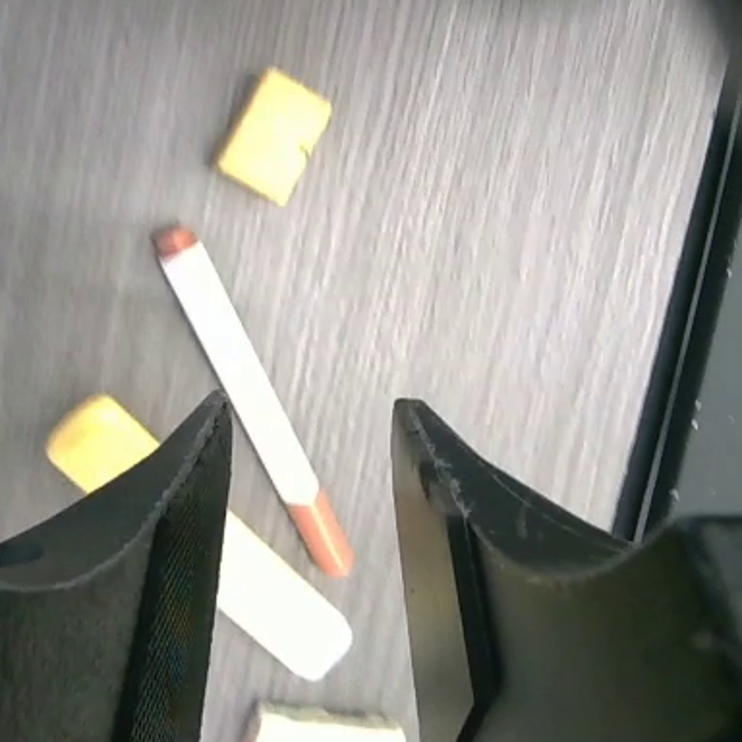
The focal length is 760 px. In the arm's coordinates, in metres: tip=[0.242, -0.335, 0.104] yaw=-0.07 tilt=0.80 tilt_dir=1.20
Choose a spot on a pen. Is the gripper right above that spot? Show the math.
Pen: at (248, 389)
Spot straight below the gripper: (237, 332)
Error right in the picture ≈ 0.003 m
Error up in the picture ≈ -0.018 m
Picture right, in the arm's axes = (cos(yaw), sin(yaw)) = (cos(-0.07), sin(-0.07)) = (0.998, -0.070)
Picture up, in the arm's axes = (-sin(yaw), cos(yaw)) = (0.070, 0.998)
Move = error right * picture right + error up * picture up = 0.003 * (0.998, -0.070) + (-0.018) * (0.070, 0.998) = (0.002, -0.018) m
Target = tip + move = (0.242, -0.335) + (0.002, -0.018) = (0.244, -0.353) m
Distance to move = sqrt(0.002^2 + (-0.018)^2) = 0.018 m
Lined up (within 0.02 m)? 0.018 < 0.02, so yes
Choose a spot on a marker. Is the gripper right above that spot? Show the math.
Marker: at (103, 437)
Spot straight below the gripper: (237, 332)
Error right in the picture ≈ -0.040 m
Error up in the picture ≈ -0.026 m
Picture right, in the arm's axes = (cos(yaw), sin(yaw)) = (cos(-0.07), sin(-0.07)) = (0.998, -0.070)
Picture up, in the arm's axes = (-sin(yaw), cos(yaw)) = (0.070, 0.998)
Move = error right * picture right + error up * picture up = -0.040 * (0.998, -0.070) + (-0.026) * (0.070, 0.998) = (-0.042, -0.023) m
Target = tip + move = (0.242, -0.335) + (-0.042, -0.023) = (0.200, -0.358) m
Distance to move = sqrt((-0.042)^2 + (-0.023)^2) = 0.048 m
Lined up (within 0.02 m)? 0.048 >= 0.02, so no
